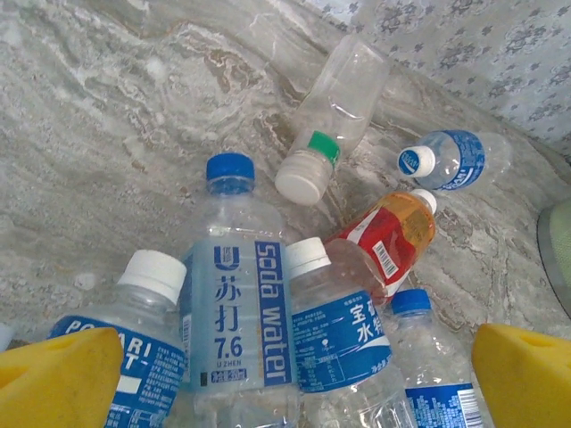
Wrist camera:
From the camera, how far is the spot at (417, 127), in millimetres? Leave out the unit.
437
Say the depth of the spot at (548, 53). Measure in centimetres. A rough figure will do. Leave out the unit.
50
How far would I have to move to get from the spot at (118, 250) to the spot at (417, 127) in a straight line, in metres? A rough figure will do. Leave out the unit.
0.37
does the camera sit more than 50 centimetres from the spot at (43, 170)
No.
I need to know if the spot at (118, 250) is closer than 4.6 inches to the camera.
No.
